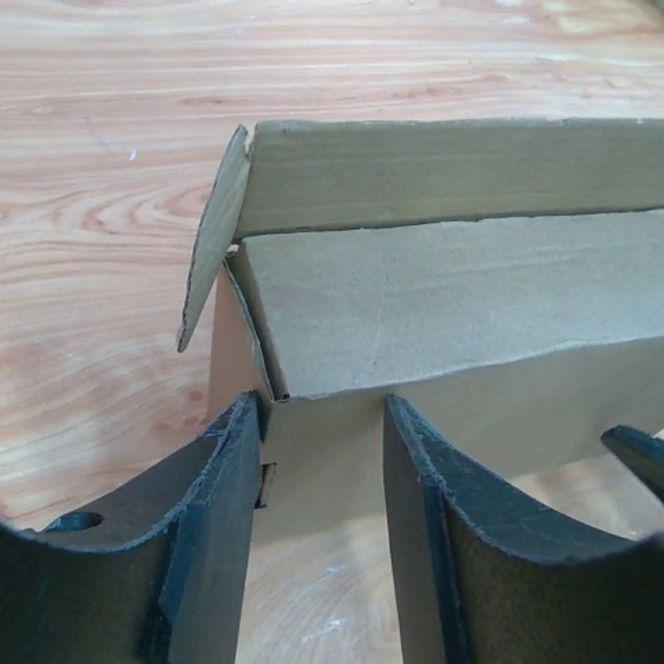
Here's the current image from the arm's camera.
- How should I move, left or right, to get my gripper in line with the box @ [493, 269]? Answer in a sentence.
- The box is positioned to the gripper's right.
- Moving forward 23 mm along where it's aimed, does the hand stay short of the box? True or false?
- true
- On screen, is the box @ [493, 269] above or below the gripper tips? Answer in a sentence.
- In the image, the box @ [493, 269] is above the gripper tips.
